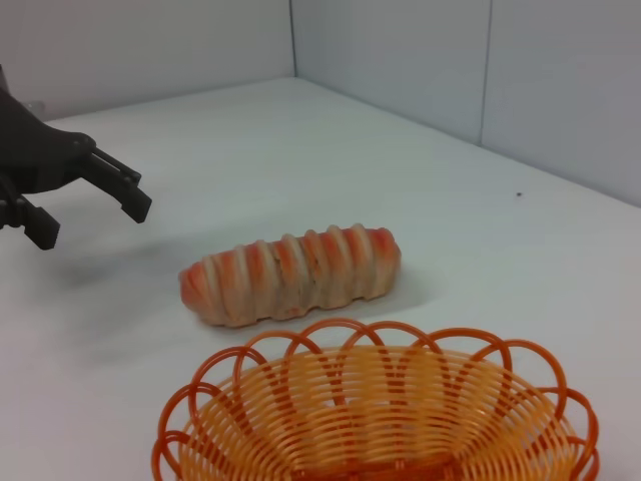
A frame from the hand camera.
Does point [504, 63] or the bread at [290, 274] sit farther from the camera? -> point [504, 63]
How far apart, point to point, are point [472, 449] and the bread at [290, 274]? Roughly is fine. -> 152 millimetres
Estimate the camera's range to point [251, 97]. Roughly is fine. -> 879 millimetres
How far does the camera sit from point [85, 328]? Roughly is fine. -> 397 millimetres
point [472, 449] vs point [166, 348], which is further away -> point [166, 348]
